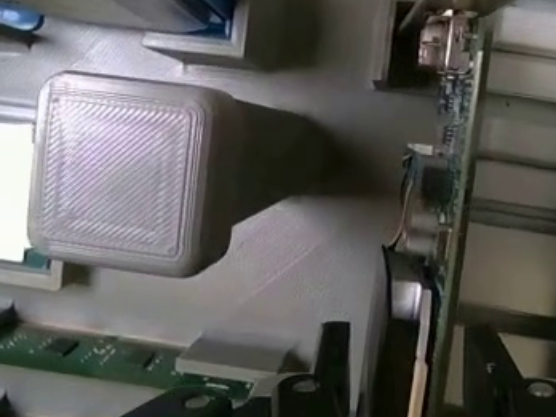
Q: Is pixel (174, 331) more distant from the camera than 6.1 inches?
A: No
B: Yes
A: B: Yes
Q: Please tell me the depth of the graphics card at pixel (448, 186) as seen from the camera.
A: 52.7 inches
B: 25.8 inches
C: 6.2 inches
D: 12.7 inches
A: C: 6.2 inches
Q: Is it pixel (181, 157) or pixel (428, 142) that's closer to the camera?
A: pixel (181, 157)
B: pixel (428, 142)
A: A: pixel (181, 157)
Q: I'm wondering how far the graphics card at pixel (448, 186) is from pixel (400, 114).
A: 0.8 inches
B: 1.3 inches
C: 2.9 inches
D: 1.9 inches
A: C: 2.9 inches
